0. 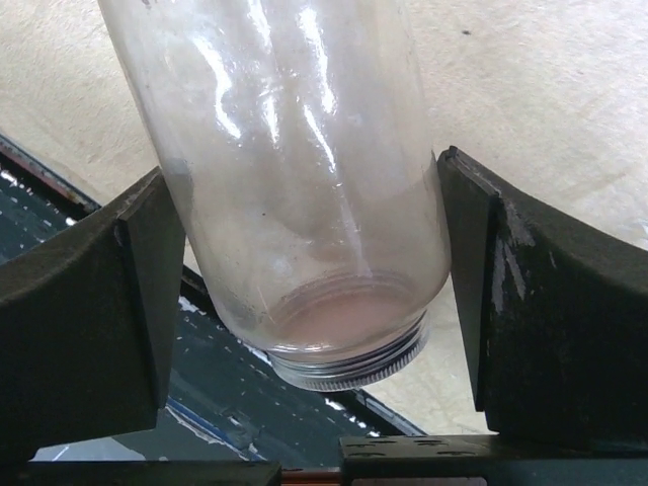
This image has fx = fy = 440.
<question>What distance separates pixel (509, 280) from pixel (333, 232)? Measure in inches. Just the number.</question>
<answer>1.6</answer>
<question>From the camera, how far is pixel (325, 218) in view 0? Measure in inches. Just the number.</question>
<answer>4.2</answer>
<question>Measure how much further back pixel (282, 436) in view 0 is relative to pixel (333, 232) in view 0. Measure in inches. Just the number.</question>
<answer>2.8</answer>
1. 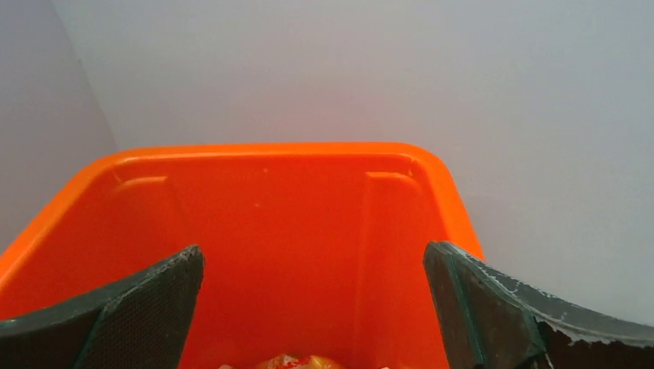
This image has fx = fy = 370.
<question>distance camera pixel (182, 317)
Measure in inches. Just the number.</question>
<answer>4.9</answer>
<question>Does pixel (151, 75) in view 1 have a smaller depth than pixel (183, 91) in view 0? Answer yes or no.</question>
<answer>No</answer>
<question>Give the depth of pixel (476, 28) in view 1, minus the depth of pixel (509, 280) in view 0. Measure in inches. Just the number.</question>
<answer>10.5</answer>
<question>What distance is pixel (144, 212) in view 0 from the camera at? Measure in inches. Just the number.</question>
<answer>4.1</answer>
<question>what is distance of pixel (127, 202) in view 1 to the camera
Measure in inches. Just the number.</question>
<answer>12.9</answer>
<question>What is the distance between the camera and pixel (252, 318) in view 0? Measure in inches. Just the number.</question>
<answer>4.4</answer>
